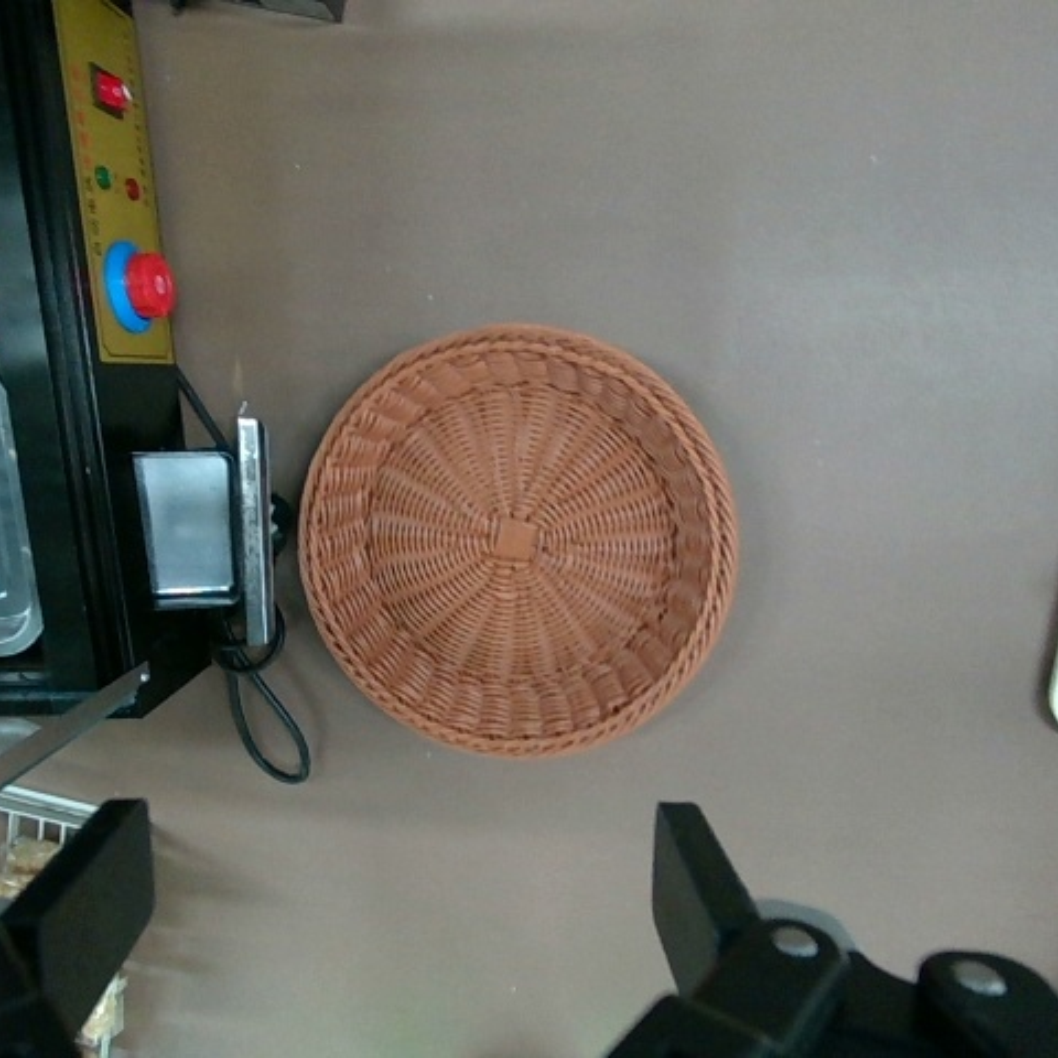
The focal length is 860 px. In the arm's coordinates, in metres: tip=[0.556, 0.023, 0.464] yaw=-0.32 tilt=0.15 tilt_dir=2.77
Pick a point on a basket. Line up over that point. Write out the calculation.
Basket: pixel (516, 541)
Going straight down, the gripper lands at: (543, 515)
Gap right in the picture ≈ -0.019 m
Gap up in the picture ≈ -0.019 m
Picture right, in the arm's axes = (cos(yaw), sin(yaw)) = (cos(-0.32), sin(-0.32)) = (0.949, -0.315)
Picture up, in the arm's axes = (-sin(yaw), cos(yaw)) = (0.315, 0.949)
Move = gap right × picture right + gap up × picture up = -0.019 × (0.949, -0.315) + (-0.019) × (0.315, 0.949) = (-0.024, -0.012) m
Target = tip + move = (0.556, 0.023) + (-0.024, -0.012) = (0.532, 0.011) m
Distance to move = √((-0.024)² + (-0.012)²) = 0.027 m
Already lined up (within 0.02 m)? 0.027 ≥ 0.02, so no
